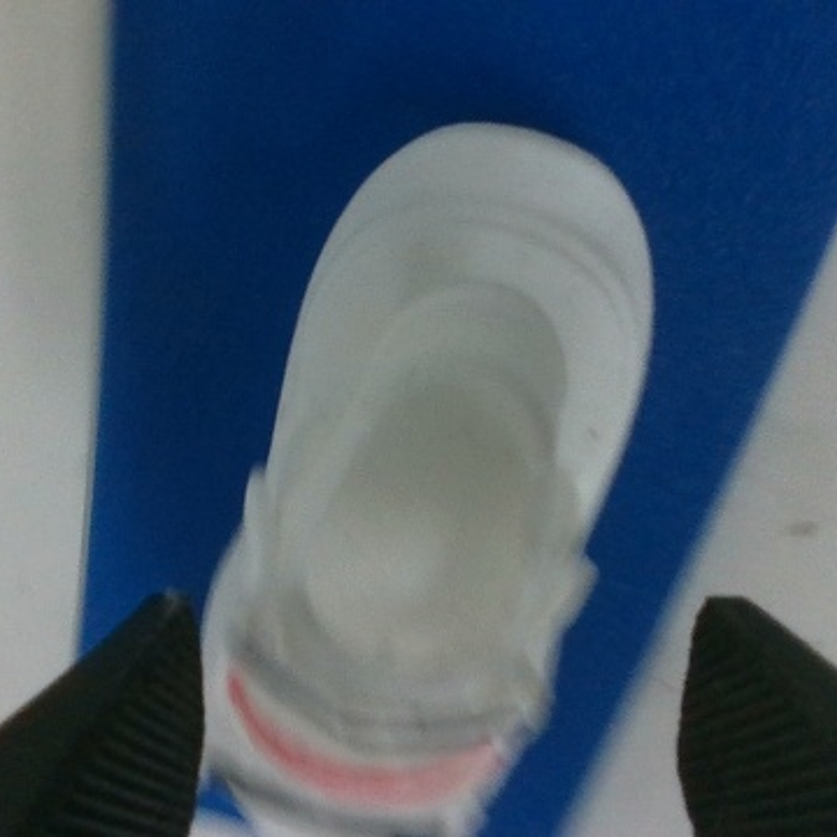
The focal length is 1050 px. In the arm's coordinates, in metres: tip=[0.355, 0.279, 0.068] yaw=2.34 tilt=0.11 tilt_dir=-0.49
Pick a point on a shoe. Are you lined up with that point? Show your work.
Shoe: pixel (431, 559)
Spot straight below the gripper: (444, 508)
Offset right in the picture ≈ -0.001 m
Offset up in the picture ≈ -0.009 m
Picture right, in the arm's axes = (cos(yaw), sin(yaw)) = (cos(2.34), sin(2.34)) = (-0.696, 0.718)
Picture up, in the arm's axes = (-sin(yaw), cos(yaw)) = (-0.718, -0.696)
Move = offset right * picture right + offset up * picture up = -0.001 * (-0.696, 0.718) + (-0.009) * (-0.718, -0.696) = (0.007, 0.006) m
Goal = tip + move = (0.355, 0.279) + (0.007, 0.006) = (0.362, 0.285) m
Length of the move = sqrt(0.007^2 + 0.006^2) = 0.009 m
Lined up (within 0.02 m)? 0.009 < 0.02, so yes
